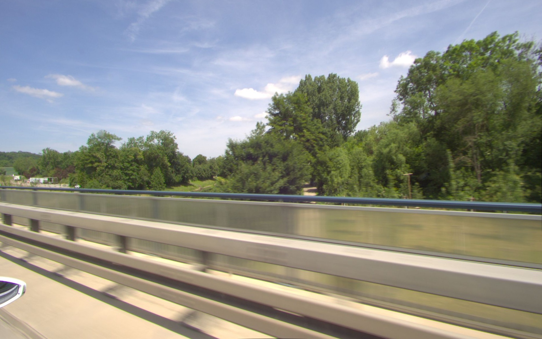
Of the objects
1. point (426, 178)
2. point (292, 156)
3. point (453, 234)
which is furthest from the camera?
point (426, 178)

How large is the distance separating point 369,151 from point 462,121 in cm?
1966

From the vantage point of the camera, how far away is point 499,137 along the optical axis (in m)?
30.8

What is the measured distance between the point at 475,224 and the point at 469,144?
13.0 metres

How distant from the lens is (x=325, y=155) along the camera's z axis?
40.1 meters

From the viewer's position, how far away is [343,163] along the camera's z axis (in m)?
40.6

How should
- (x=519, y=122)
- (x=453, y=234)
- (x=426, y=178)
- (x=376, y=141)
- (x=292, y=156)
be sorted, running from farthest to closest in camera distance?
(x=376, y=141) → (x=426, y=178) → (x=519, y=122) → (x=292, y=156) → (x=453, y=234)

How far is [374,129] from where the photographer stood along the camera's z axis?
162 ft

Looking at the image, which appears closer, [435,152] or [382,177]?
[435,152]

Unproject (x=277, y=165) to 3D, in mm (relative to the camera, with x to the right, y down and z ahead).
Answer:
(589, -835, 25289)

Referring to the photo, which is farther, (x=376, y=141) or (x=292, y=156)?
(x=376, y=141)

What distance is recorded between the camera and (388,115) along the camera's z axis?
5904 centimetres

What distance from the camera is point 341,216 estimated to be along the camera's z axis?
34496mm

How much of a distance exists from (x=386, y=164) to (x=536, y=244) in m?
21.9

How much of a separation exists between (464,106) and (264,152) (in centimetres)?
2617

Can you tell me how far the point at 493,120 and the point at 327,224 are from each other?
2454 cm

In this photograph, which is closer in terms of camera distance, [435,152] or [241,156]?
[241,156]

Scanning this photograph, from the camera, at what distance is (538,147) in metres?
33.2

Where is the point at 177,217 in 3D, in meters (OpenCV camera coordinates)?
(-1.37, 0.60, 4.04)

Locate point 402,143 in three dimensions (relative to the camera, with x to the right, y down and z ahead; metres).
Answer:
(18.23, -4.15, 38.41)

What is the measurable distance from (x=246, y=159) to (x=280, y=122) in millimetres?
15139

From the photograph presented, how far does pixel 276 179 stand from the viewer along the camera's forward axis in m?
23.5

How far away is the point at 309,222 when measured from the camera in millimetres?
33054
